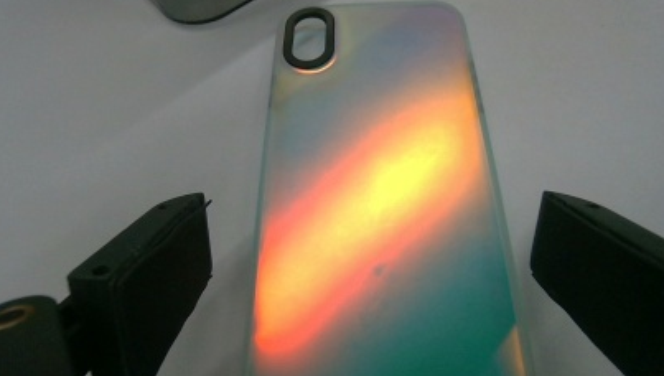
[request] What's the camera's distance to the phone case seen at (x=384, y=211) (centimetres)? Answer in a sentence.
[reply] The phone case seen at (x=384, y=211) appears at a camera distance of 11.8 cm.
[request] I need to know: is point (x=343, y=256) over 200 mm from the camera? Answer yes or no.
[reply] no
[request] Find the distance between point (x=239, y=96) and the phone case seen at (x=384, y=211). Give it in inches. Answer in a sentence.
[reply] Going straight from point (x=239, y=96) to the phone case seen at (x=384, y=211) covers 2.9 in.
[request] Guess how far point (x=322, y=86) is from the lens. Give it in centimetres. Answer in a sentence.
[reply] Looking through the camera, point (x=322, y=86) is about 14.2 cm away.
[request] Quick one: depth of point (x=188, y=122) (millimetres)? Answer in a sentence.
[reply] Seen from the camera, point (x=188, y=122) lies at a depth of 137 mm.
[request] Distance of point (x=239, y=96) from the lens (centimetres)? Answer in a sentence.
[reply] Point (x=239, y=96) has a depth from the camera of 14.1 cm.
